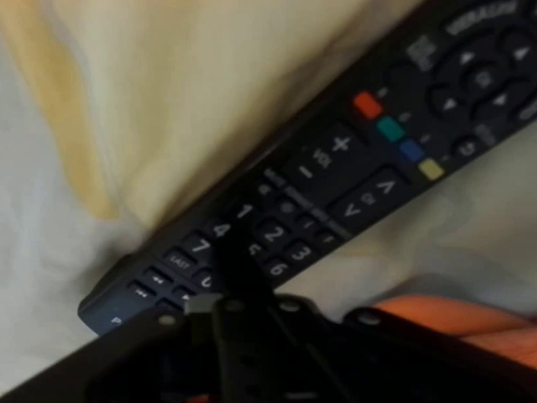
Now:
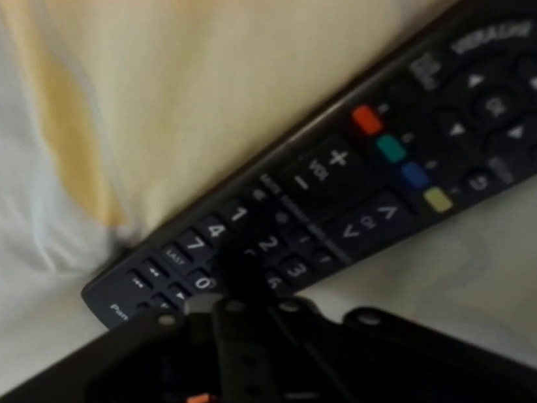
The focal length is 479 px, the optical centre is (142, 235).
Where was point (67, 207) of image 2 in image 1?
[71, 200]
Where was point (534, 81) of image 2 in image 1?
[517, 53]
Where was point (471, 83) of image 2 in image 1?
[463, 60]
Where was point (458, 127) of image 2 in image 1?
[450, 102]
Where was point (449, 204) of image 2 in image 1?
[440, 172]
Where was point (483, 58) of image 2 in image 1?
[474, 36]
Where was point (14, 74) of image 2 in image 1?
[9, 73]
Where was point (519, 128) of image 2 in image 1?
[503, 96]
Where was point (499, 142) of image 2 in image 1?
[485, 110]
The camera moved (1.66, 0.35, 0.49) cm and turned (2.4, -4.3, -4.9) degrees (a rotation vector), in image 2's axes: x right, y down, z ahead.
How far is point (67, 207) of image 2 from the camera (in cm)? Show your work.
In image 1: (71, 200)
Lens distortion: small
Without the rotation = (71, 200) rotated by (-2.4, 4.3, 4.9) degrees = (110, 216)
Disparity in x = 110 - 67 = 43 px
Pixels from centre = 110 - 142 = -32 px
Depth = (focal length × move right - pixels from centre × move ahead) / disparity = (479 × 1.66 - (-32) × 0.49) / 43 = (795.14 - (-15.68)) / 43 = 810.82 / 43 = 18.9 cm
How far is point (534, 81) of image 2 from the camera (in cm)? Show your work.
In image 1: (517, 53)
Lens distortion: small
Without the rotation = (517, 53) rotated by (-2.4, 4.3, 4.9) degrees = (587, 100)
Disparity in x = 587 - 534 = 53 px
Pixels from centre = 587 - 142 = 445 px
Depth = (focal length × move right - pixels from centre × move ahead) / disparity = (479 × 1.66 - 445 × 0.49) / 53 = (795.14 - 218.05) / 53 = 577.09 / 53 = 10.9 cm
